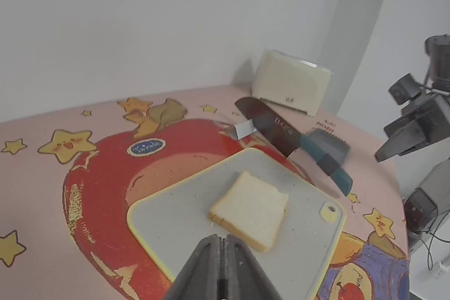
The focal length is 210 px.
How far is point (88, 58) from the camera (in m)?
0.329
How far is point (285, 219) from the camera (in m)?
0.246
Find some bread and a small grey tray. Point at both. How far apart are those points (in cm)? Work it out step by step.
Bread: at (251, 211), depth ≈ 23.3 cm
Small grey tray: at (168, 222), depth ≈ 20.5 cm
Gap in the image plane ≈ 9.1 cm
Depth gap = 23.3 - 20.5 = 2.8 cm
Straight-line distance = √(gap in the image plane² + depth gap²) = √(9.1² + 2.8²) = 9.5 cm
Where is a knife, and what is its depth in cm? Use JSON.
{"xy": [283, 136], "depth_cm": 37.3}
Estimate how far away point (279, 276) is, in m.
0.177
